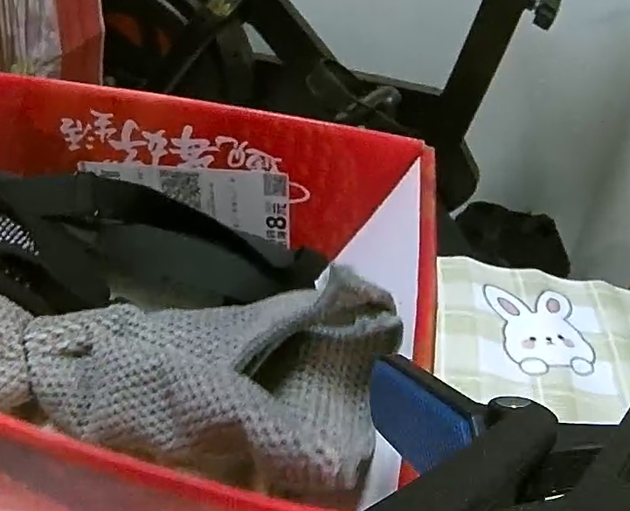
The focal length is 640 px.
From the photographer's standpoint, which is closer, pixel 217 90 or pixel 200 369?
pixel 200 369

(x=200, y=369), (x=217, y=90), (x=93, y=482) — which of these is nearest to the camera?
(x=93, y=482)

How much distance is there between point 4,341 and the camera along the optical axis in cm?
22.7

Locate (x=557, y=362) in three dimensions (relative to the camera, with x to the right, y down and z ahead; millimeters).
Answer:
(161, 71, 406)

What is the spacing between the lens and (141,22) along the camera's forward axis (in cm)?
104.3

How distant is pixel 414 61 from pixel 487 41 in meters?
0.35

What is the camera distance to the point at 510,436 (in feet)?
0.29

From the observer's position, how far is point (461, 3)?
1.13 meters

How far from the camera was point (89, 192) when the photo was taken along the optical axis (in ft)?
0.99

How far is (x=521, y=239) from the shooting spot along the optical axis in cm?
124.5

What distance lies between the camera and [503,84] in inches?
46.92

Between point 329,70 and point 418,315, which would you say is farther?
point 329,70

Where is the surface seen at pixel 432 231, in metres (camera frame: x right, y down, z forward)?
(0.051, -0.010, 0.277)

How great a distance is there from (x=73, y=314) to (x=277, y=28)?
2.768 ft

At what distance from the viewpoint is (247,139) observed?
1.148 ft

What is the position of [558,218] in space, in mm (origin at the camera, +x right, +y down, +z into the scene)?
(516, -67, 1302)

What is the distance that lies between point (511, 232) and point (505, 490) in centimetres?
123.3

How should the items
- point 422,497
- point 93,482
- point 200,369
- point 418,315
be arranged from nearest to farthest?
1. point 422,497
2. point 93,482
3. point 200,369
4. point 418,315

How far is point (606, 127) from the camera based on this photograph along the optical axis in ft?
3.79

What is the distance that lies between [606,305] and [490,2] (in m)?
0.54

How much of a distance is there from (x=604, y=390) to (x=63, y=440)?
34.6cm

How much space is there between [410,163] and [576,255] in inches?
41.63
